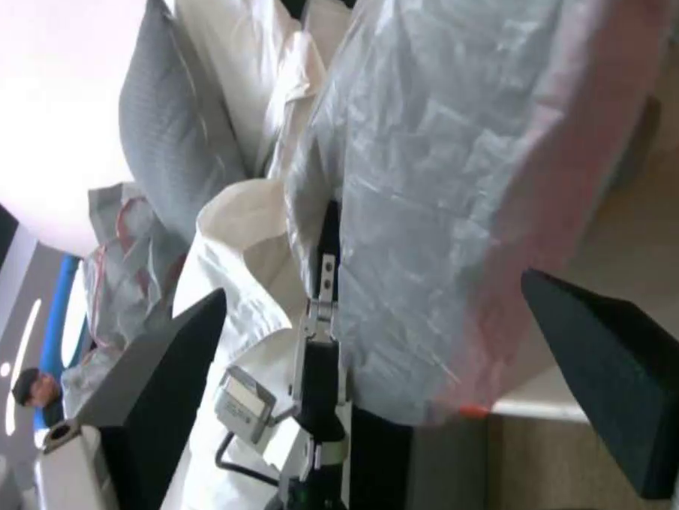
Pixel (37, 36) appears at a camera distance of 111.7 centimetres.
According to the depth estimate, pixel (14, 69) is 125.6 centimetres from the camera.
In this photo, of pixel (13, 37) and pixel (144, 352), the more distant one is pixel (13, 37).
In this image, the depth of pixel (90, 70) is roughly 116.6 centimetres.
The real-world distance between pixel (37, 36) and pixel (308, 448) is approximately 137.1 centimetres.
